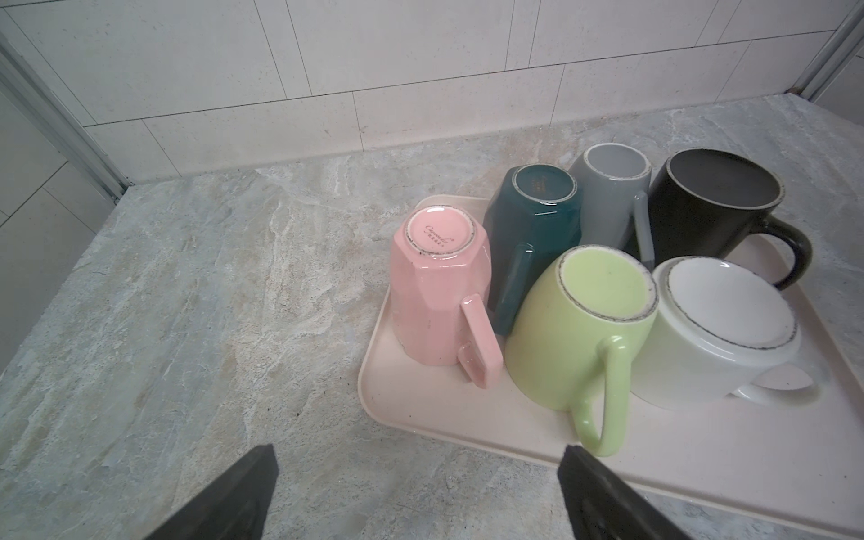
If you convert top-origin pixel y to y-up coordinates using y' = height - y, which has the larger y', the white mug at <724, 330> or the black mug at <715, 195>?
the black mug
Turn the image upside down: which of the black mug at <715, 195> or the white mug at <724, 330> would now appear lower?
the black mug
